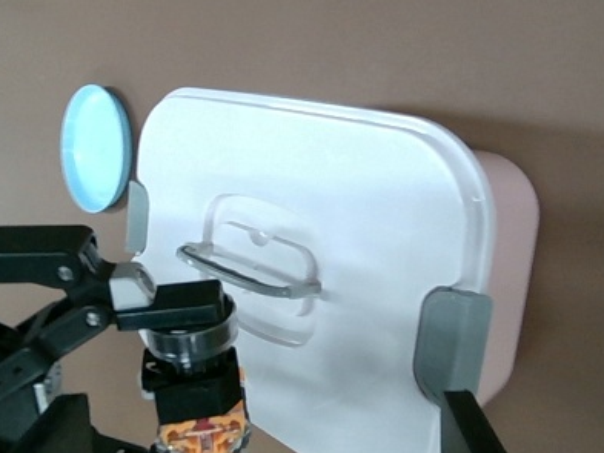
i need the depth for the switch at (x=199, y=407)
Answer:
0.218 metres
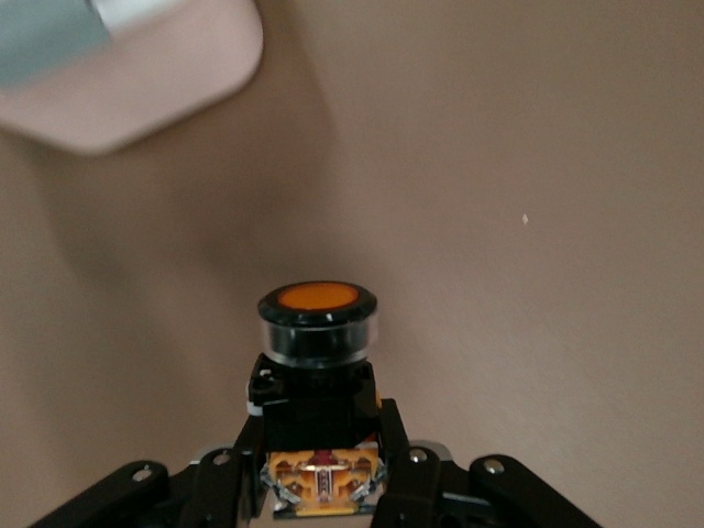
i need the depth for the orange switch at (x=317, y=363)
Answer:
0.112 metres
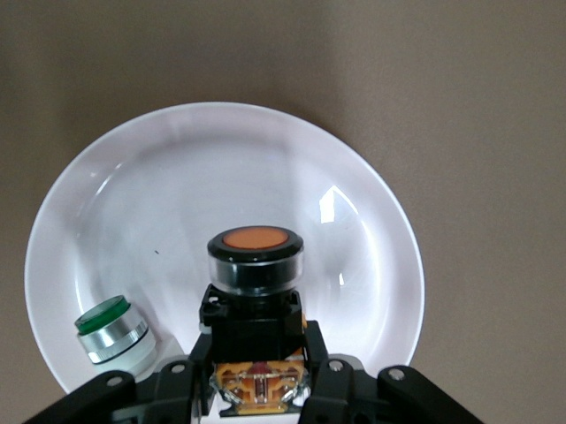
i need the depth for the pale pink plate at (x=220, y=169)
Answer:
0.158 metres
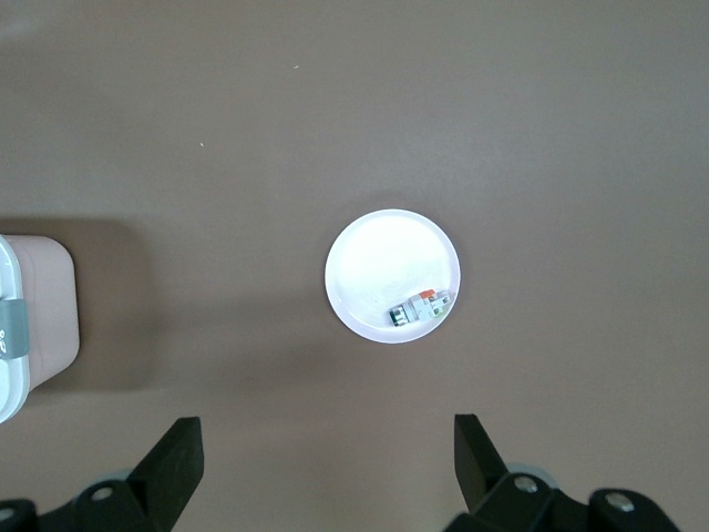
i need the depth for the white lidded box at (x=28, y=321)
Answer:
0.478 metres
